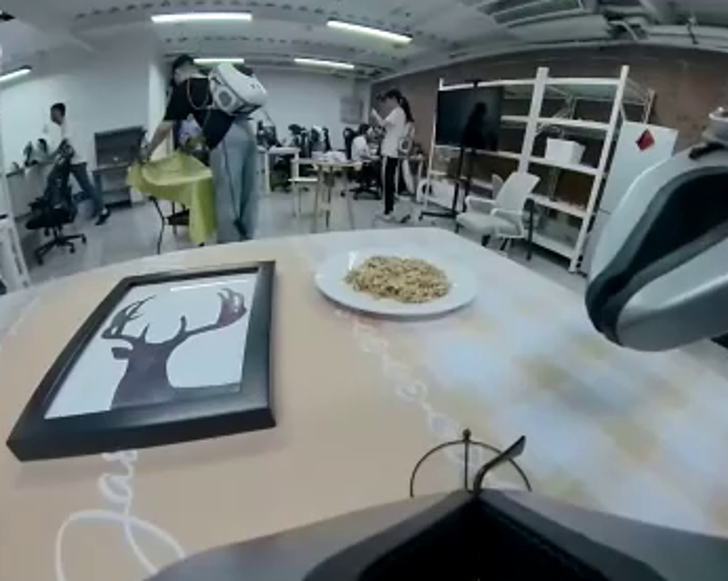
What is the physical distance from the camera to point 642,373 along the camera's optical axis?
16.8cm

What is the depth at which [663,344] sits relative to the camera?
70 millimetres

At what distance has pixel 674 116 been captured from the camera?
194.2 cm

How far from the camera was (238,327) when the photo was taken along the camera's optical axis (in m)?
0.22

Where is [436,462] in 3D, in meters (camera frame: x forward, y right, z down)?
(0.130, 0.030, 0.079)

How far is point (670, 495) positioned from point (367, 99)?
6.38m

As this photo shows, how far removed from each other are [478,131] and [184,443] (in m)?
4.04

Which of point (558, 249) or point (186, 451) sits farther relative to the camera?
point (558, 249)

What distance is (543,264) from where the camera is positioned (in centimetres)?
279.6

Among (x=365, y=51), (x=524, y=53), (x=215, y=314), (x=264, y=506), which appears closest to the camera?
(x=264, y=506)

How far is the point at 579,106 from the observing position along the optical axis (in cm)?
286.0

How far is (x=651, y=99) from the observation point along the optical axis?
210.5cm

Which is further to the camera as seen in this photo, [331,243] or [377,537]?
[331,243]

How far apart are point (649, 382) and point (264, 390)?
0.837 ft

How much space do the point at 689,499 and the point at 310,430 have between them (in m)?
0.20

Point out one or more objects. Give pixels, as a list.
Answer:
- glasses [468,466]

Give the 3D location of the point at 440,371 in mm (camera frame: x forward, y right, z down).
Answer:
(189, 46, 51)

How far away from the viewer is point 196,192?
226.9 centimetres
